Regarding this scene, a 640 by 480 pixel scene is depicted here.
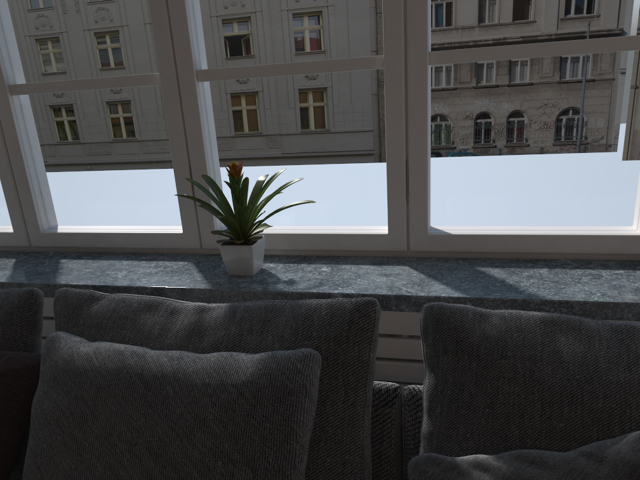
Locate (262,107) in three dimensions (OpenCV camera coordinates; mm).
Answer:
(-5825, -13355, 58010)

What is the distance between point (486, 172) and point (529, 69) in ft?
32.3

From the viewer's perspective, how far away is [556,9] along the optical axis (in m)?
48.4

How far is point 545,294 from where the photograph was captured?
1.36m

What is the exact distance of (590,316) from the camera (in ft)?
4.29

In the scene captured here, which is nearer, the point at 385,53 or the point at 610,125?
the point at 385,53

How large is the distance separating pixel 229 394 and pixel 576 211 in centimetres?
4407

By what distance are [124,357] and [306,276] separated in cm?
58

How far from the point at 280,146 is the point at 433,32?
59.5ft

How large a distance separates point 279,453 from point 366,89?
56.4 metres

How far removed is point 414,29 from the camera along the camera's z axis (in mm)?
1534

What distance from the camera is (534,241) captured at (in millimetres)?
1602

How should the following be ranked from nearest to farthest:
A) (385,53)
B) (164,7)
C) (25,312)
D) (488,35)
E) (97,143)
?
(25,312), (385,53), (164,7), (488,35), (97,143)

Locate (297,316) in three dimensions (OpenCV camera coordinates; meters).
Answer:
(-0.05, 0.17, 1.22)

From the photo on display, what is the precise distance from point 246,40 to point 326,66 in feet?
193

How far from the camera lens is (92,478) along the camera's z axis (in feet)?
3.63

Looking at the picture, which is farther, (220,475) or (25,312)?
(25,312)

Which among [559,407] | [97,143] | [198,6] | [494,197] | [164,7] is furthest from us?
[97,143]

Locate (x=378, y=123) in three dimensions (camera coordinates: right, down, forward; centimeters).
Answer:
(570, -1126, 5552)

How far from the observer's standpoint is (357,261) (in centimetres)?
170

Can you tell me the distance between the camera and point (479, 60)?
5.01 feet

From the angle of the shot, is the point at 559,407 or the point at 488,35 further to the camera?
the point at 488,35

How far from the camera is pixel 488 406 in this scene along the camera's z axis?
105cm
